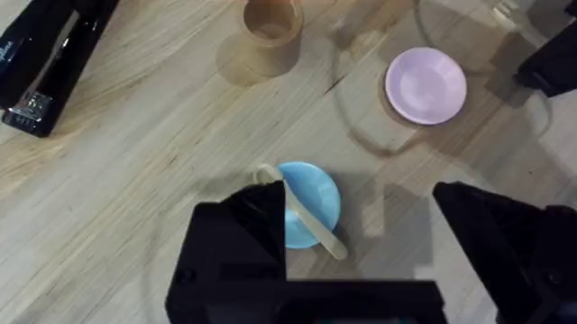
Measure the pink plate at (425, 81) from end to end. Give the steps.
Physical span ~ 7.9 cm
Endpoints: (385, 86), (466, 86)
Apparent span = 466 - 385 = 81 px
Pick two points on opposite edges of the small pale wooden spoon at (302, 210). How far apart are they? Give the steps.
Physical span ~ 10.9 cm
Endpoints: (258, 168), (347, 253)
Apparent span = sqrt((347 - 258)**2 + (253 - 168)**2) = 123 px
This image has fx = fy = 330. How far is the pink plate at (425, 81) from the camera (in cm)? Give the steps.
Distance from the camera = focal length * physical span / apparent span = 330 * 7.9 / 81 = 32.2 cm
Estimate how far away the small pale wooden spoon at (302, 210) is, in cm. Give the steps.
Distance from the camera = focal length * physical span / apparent span = 330 * 10.9 / 123 = 29.2 cm
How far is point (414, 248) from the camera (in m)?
0.306
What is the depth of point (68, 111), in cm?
32.0
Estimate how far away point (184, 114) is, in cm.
32.2
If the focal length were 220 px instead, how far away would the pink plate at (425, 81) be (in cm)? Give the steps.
Distance from the camera = focal length * physical span / apparent span = 220 * 7.9 / 81 = 21.5 cm
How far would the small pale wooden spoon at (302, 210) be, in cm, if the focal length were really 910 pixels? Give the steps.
Distance from the camera = focal length * physical span / apparent span = 910 * 10.9 / 123 = 80.6 cm
